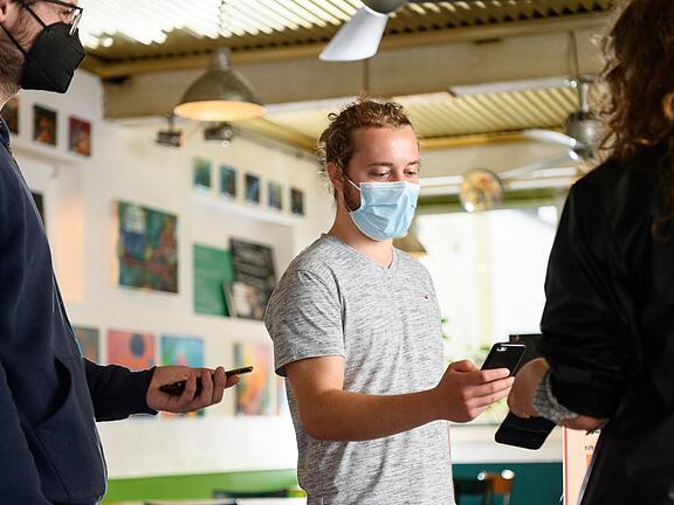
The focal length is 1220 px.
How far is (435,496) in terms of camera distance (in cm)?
240

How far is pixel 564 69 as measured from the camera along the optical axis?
25.8 feet

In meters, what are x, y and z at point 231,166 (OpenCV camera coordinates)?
(-0.89, -0.72, 10.22)

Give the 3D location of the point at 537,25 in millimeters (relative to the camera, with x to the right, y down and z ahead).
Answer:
(1299, -1473, 7840)

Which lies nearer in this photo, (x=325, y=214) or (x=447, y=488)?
(x=447, y=488)

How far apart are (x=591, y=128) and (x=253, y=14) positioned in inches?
89.8

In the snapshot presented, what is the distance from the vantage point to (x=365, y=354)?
2419mm

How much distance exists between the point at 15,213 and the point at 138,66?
271 inches

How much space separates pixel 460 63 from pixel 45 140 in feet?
9.15

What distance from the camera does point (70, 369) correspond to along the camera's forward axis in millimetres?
2053

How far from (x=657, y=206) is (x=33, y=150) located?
6771 mm

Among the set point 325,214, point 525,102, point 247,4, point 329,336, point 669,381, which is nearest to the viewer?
point 669,381

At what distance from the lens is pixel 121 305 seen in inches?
342

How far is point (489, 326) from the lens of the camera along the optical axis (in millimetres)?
12155

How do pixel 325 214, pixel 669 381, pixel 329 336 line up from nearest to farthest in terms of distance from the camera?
pixel 669 381 → pixel 329 336 → pixel 325 214

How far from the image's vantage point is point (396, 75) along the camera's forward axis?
27.3 feet

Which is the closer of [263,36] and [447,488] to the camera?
[447,488]

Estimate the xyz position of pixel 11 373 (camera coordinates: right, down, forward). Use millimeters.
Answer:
(-519, 193, 1955)

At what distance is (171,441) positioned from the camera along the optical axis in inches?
361

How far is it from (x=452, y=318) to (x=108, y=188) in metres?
4.76

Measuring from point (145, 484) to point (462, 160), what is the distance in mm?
4650

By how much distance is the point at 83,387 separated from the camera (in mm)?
2112

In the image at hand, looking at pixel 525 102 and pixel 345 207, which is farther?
pixel 525 102
